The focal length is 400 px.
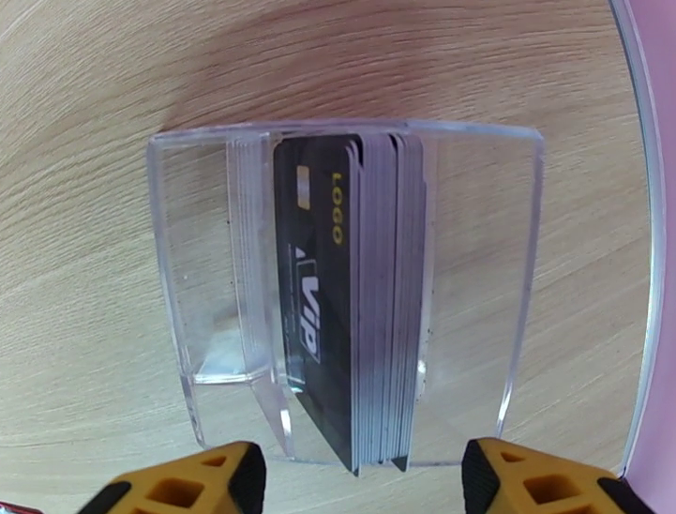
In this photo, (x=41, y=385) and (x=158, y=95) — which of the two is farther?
(x=41, y=385)

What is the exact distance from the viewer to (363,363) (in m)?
0.091

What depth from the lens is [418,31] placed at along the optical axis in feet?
0.429

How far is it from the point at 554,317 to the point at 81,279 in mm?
223

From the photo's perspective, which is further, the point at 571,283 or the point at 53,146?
the point at 571,283

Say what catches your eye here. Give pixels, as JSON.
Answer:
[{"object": "clear plastic box", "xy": [477, 251]}]

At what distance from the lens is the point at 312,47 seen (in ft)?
0.427

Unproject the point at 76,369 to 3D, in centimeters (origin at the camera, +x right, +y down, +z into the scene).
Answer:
(-13.3, 5.5, 15.8)

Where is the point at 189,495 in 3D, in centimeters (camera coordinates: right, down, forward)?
(-3.4, 5.3, 7.1)

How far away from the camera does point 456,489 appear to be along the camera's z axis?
19.9 cm

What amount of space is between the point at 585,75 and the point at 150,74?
187mm

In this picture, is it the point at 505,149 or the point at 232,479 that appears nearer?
the point at 232,479

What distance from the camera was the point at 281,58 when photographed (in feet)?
0.428

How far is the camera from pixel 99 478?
180 millimetres

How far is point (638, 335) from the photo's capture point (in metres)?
0.182

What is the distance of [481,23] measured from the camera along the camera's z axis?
13.1cm

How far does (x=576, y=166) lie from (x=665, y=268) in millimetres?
177

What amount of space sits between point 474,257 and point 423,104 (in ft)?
0.216
